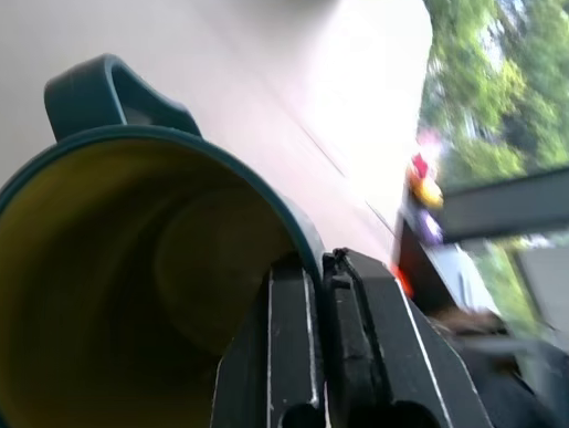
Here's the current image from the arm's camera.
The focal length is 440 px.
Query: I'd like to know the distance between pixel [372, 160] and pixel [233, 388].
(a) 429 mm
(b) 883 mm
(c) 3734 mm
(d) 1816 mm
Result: (a) 429 mm
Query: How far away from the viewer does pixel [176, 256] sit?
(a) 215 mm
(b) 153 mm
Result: (b) 153 mm
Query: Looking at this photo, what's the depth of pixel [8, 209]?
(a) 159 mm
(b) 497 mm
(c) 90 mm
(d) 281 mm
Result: (c) 90 mm
